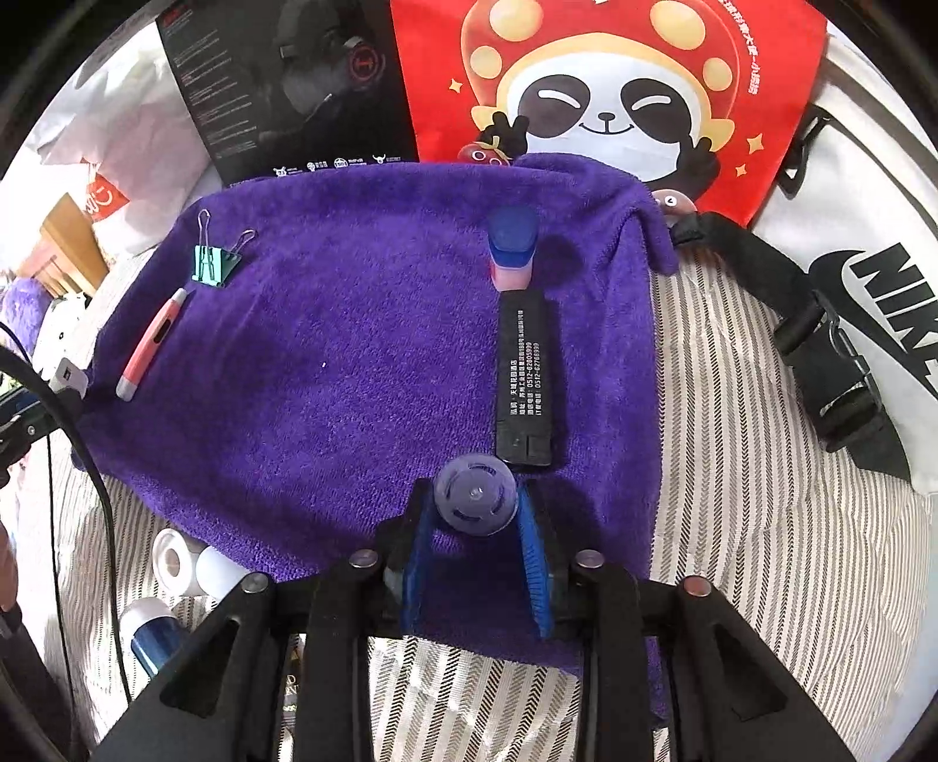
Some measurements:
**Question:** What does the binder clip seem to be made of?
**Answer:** It seems to be made of metal, with a painted body and bare wire handles.

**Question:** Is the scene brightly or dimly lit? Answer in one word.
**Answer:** Brightly

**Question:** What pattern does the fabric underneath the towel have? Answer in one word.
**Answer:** Stripes

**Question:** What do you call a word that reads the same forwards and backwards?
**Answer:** A palindrome

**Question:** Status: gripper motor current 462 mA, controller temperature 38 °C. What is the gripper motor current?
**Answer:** 462 mA

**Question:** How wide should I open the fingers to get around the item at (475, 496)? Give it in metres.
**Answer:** About 0.027 metres.

